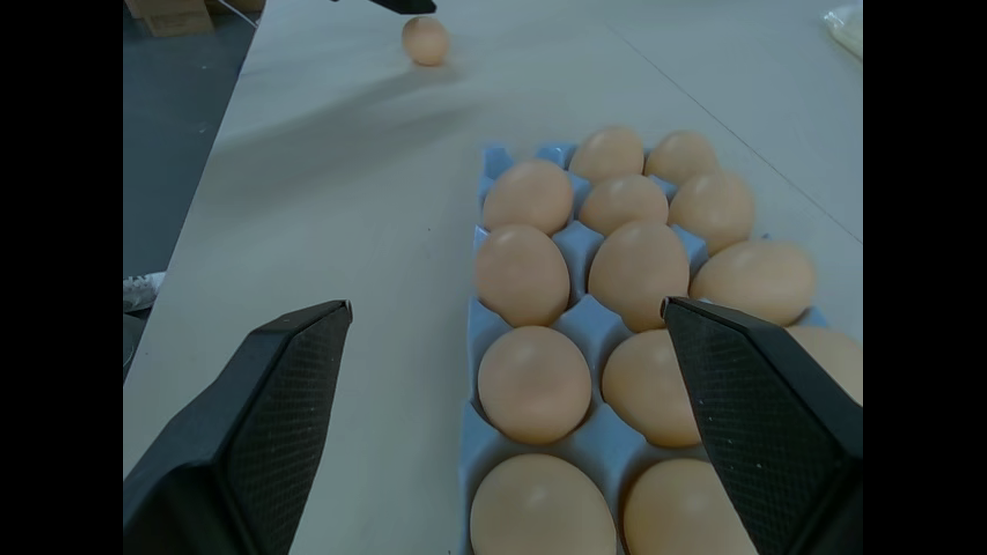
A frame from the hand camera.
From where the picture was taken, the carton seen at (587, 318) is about 173 mm away.
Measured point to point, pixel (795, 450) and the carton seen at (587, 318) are 111 mm apart.
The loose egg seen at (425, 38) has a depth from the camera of 397 mm.
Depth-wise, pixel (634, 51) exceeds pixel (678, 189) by 224 mm.
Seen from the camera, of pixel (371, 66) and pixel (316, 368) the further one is pixel (371, 66).
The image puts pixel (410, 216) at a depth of 272 mm.
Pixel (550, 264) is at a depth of 182 mm.
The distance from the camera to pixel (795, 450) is 62 mm.
